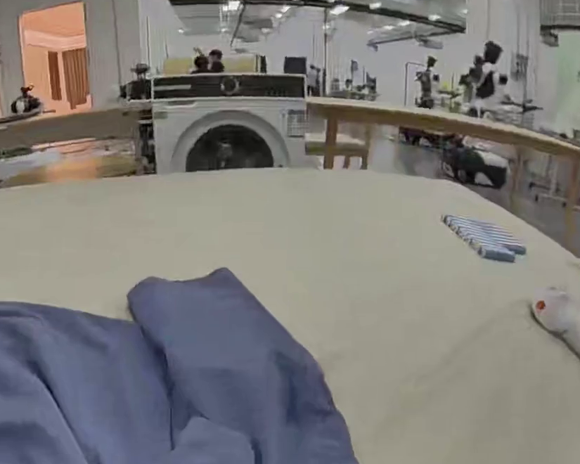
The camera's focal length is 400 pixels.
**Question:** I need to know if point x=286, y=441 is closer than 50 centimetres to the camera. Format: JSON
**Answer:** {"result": true}

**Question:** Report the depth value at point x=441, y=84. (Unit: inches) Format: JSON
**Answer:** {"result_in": 246.4}

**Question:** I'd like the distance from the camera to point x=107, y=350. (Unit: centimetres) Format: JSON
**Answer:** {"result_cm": 29.8}

